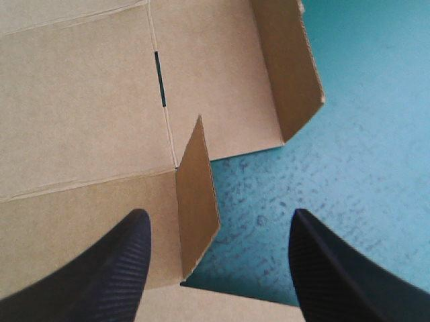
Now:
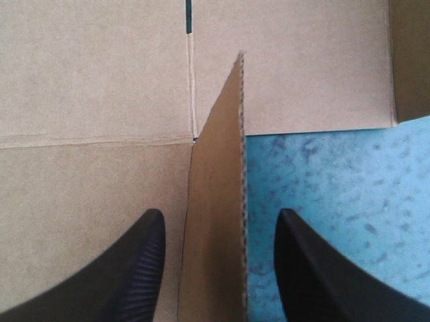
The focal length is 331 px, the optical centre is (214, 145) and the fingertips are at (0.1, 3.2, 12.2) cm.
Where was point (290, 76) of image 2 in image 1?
[226, 124]
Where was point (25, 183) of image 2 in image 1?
[67, 212]
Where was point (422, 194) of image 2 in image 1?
[305, 180]
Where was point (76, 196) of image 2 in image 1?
[105, 214]
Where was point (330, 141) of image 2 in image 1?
[253, 158]
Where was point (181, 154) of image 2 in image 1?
[169, 179]
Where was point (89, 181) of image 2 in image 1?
[112, 203]
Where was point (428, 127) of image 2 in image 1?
[302, 143]
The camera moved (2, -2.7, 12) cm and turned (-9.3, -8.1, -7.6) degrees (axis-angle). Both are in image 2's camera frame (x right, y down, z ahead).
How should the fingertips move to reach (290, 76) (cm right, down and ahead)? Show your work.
Same point in image 1: (226, 124)
Lens distortion: small
Corrected for the turn = (226, 124) rotated by (9.3, 8.1, 7.6) degrees = (281, 73)
Parallax in x = 281 − 290 = -9 px, too small to triangulate
Estimated depth ≈ 17.6 cm
Right of the camera = (x − centre x) × depth / focal length = (290 − 214) × 17.6 / 331 = 4.0 cm
Down from the camera = (y − centre y) × depth / focal length = (76 − 145) × 17.6 / 331 = -3.7 cm
From the fingertips = (right, down, depth) − fingertips = (4.0, -3.7, 17.6) − (0.1, 3.2, 12.2) = (3.9, -6.9, 5.4) cm
Between the fingers? no
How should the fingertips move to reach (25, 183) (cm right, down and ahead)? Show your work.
Same point in image 1: (67, 212)
Lens distortion: small
Corrected for the turn = (67, 212) rotated by (9.3, 8.1, 7.6) degrees = (118, 140)
Parallax in x = 118 − 25 = 93 px
Pixels from centre = 118 − 214 = -96 px
Depth = (focal length × move right − pixels from centre × move ahead) / parallax = (331 × 2 − (-96) × 12) / 93 = (662 − (-1152)) / 93 = 1814 / 93 = 19.5 cm
Right of the camera = (x − centre x) × depth / focal length = (25 − 214) × 19.5 / 331 = -11.1 cm
Down from the camera = (y − centre y) × depth / focal length = (183 − 145) × 19.5 / 331 = 2.2 cm
From the fingertips = (right, down, depth) − fingertips = (-11.1, 2.2, 19.5) − (0.1, 3.2, 12.2) = (-11.2, -1.0, 7.3) cm
Between the fingers? no
